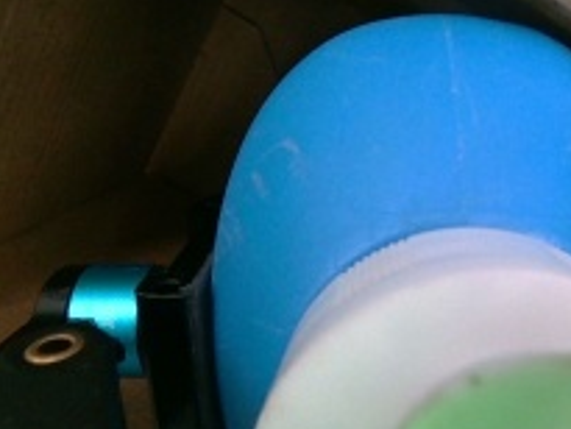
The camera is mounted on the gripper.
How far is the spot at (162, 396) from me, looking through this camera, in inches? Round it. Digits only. 3
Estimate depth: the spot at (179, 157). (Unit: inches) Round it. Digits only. 9
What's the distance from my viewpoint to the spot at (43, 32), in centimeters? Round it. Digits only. 12
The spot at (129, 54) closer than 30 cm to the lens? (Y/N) Y
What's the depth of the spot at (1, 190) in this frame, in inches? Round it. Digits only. 5
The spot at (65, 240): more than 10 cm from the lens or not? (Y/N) Y
